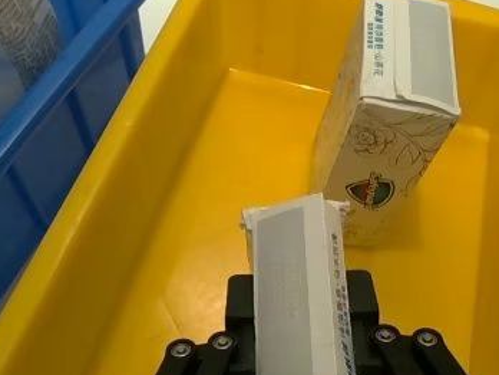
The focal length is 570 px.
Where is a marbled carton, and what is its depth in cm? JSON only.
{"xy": [301, 299], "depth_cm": 14.7}
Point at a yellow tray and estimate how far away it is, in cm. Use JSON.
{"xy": [102, 279], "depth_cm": 22.4}
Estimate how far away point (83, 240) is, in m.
0.202
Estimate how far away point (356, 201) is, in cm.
23.1
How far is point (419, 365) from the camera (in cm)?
14.4
